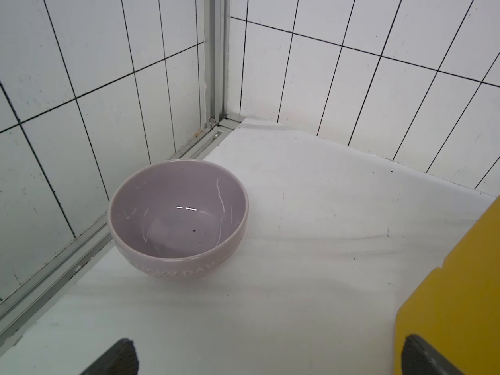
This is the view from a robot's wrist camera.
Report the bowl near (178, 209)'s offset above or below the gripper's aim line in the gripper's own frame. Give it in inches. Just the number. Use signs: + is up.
-2.0
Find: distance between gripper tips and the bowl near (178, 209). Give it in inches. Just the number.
8.0
